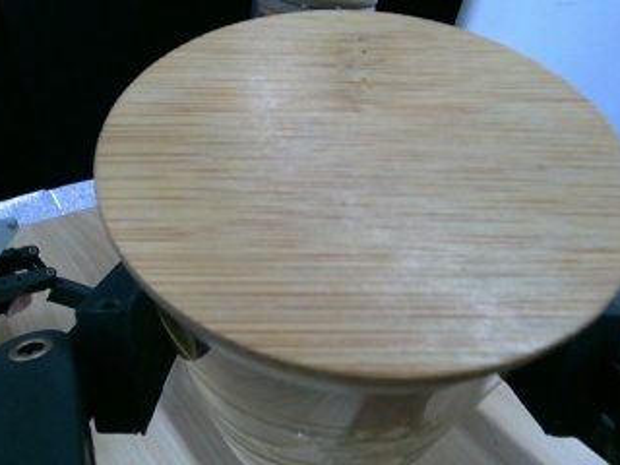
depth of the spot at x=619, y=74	1.41 m.
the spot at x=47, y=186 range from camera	1.20 m.
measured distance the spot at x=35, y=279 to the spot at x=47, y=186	1.09 m.
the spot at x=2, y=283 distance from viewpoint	0.28 m.
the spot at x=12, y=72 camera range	0.98 m.
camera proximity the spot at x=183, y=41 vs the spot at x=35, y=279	The spot at x=35, y=279.
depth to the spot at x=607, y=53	1.40 m.
